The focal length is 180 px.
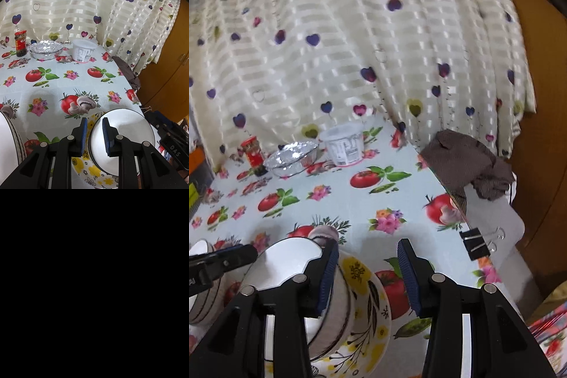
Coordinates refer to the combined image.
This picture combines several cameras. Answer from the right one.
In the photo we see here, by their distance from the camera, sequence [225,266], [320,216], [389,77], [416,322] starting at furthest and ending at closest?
[389,77], [320,216], [416,322], [225,266]

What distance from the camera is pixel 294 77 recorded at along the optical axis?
19.41 inches

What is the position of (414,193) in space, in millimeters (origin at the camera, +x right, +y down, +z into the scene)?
(67, 8, 325)

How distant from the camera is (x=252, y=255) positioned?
5.06 inches

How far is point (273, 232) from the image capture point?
296 millimetres

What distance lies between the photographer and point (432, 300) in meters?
0.07

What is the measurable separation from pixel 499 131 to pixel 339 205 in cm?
76.8

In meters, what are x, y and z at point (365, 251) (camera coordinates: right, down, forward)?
(-0.017, 0.088, 0.241)

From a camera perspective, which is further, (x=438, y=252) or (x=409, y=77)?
(x=409, y=77)

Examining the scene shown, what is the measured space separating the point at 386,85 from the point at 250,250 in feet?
1.89

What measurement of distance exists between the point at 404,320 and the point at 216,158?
0.84 meters

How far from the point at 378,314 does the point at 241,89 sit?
758 millimetres

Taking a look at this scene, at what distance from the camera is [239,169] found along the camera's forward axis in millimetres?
608

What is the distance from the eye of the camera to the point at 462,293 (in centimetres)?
6.7

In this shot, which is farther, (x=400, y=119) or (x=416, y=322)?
(x=400, y=119)

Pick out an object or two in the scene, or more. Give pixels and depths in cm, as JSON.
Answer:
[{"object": "binder clip", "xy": [476, 243], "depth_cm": 21.5}, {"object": "flowered bowl", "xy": [366, 285], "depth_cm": 16.0}]

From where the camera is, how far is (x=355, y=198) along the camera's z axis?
0.34 metres

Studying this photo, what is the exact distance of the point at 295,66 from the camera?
18.52 inches
